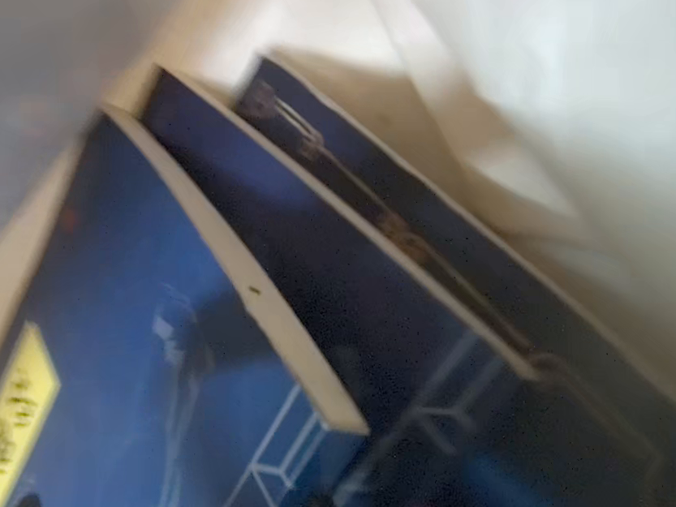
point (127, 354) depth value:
13.0 cm
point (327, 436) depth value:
9.7 cm
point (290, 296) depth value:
12.3 cm
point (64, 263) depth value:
15.0 cm
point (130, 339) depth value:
13.0 cm
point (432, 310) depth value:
10.8 cm
